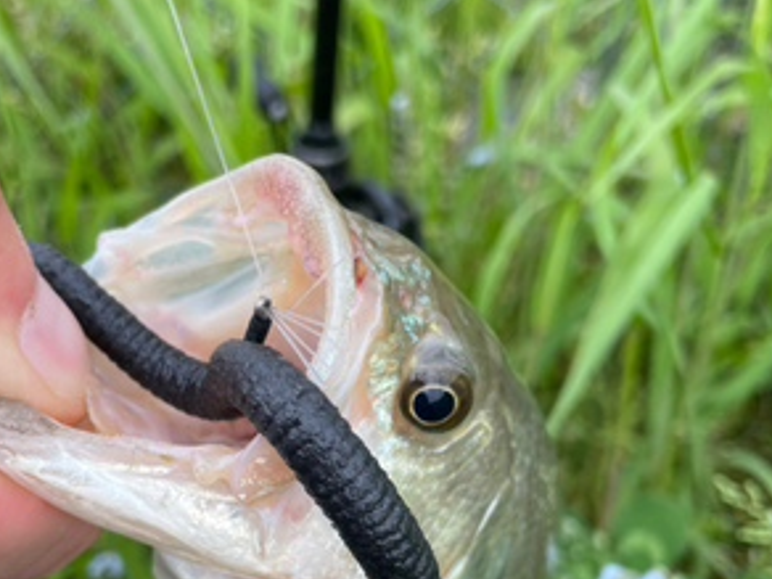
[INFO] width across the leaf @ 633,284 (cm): 1.2
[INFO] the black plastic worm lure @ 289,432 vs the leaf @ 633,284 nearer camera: black plastic worm lure
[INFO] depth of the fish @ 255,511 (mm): 237
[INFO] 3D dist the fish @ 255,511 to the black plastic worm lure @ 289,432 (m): 0.032
